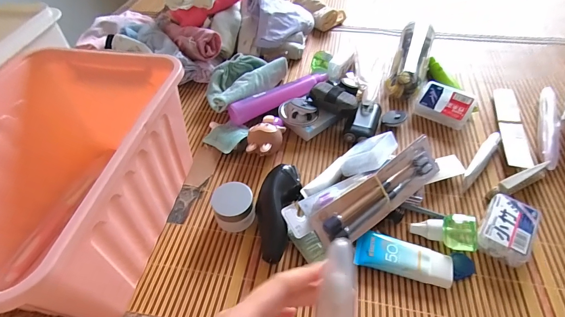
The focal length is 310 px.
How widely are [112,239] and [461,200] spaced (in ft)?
1.482

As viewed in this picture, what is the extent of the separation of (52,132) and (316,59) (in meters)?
0.457

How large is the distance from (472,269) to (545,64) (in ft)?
1.635

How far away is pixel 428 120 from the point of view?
55.1cm

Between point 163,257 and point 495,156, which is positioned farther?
point 495,156

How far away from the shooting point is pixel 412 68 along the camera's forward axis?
56.0 cm

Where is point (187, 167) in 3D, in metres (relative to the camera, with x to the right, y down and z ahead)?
(-0.144, 0.014, 0.471)

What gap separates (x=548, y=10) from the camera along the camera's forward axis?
2.529 feet

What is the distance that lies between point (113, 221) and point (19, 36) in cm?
27.3

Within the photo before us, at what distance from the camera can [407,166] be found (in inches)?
17.08

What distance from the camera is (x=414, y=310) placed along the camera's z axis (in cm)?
35.9

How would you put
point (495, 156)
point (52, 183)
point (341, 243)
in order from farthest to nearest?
point (495, 156), point (52, 183), point (341, 243)

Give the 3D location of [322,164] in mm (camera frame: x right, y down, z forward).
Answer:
(64, 9, 497)

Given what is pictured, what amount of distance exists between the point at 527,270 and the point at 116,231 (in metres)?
0.479

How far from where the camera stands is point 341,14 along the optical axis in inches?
29.46

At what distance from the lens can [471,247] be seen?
0.391 m

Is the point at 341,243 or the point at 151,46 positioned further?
the point at 151,46

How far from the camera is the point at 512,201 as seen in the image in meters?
0.411

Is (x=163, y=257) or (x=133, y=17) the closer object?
(x=163, y=257)

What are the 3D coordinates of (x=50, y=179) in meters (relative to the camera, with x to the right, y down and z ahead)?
(-0.323, 0.029, 0.431)

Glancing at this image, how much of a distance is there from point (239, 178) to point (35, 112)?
27.6 centimetres

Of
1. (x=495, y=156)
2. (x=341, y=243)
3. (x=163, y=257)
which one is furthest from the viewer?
(x=495, y=156)

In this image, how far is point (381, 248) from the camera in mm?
388
